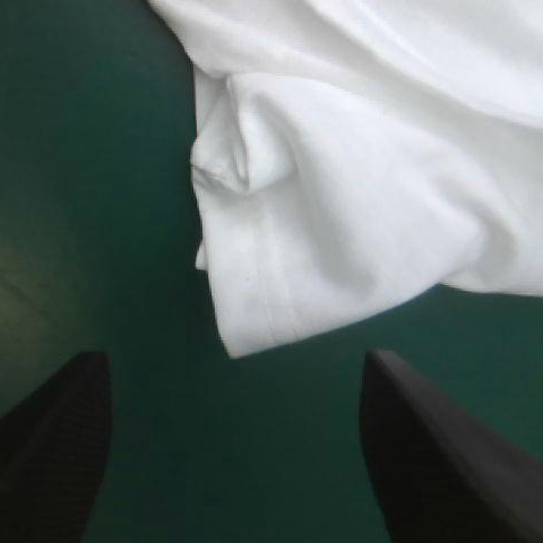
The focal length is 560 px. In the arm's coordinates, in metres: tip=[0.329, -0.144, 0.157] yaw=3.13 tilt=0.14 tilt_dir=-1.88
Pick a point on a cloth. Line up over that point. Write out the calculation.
Cloth: at (391, 147)
Going straight down, the gripper lands at: (230, 294)
Offset right in the picture ≈ 0.054 m
Offset up in the picture ≈ 0.046 m
Picture right, in the arm's axes = (cos(yaw), sin(yaw)) = (cos(3.13), sin(3.13)) = (-1.000, 0.012)
Picture up, in the arm's axes = (-sin(yaw), cos(yaw)) = (-0.012, -1.000)
Move = offset right × picture right + offset up × picture up = 0.054 × (-1.000, 0.012) + 0.046 × (-0.012, -1.000) = (-0.055, -0.045) m
Goal = tip + move = (0.329, -0.144) + (-0.055, -0.045) = (0.274, -0.189) m
Length of the move = √((-0.055)² + (-0.045)²) = 0.071 m
Lined up already (within 0.02 m)? 0.071 ≥ 0.02, so no
